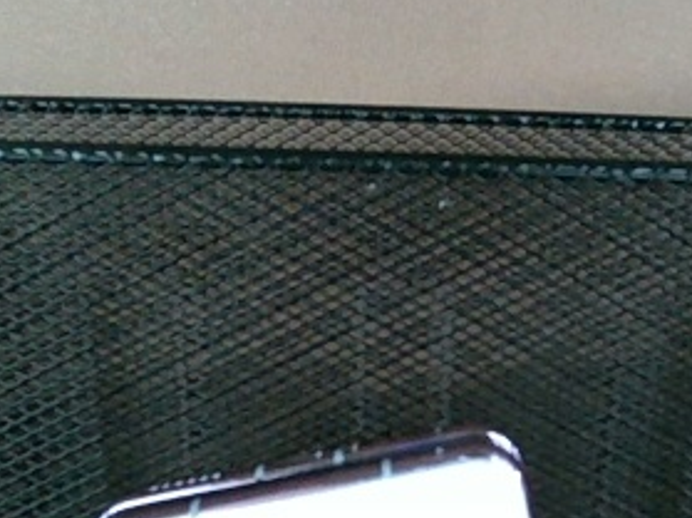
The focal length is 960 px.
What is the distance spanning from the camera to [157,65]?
0.22 m

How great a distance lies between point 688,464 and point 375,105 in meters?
0.12

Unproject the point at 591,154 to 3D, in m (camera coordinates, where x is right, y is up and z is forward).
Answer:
(0.055, 0.023, 0.214)

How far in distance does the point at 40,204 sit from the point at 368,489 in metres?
0.11

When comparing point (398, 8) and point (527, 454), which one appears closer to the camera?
point (398, 8)

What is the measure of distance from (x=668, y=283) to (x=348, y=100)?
8.5 cm

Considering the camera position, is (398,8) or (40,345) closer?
(398,8)

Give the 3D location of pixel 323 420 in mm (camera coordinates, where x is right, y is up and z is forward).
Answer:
(-5, -40, 233)

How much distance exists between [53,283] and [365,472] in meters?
0.11

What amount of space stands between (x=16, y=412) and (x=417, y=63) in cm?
12.6

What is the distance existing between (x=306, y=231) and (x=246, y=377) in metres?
0.04

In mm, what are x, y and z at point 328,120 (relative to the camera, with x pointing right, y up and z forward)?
(-3, 30, 217)

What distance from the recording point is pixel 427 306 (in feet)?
0.74

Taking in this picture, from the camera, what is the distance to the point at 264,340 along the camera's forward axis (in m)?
0.23

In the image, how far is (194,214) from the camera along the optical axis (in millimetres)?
223

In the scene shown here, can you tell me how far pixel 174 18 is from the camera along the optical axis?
0.704 ft

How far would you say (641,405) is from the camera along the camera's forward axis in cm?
22.9

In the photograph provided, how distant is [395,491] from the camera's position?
5.81 inches

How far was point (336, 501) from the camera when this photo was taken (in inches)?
5.83

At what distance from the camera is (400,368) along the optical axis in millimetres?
229
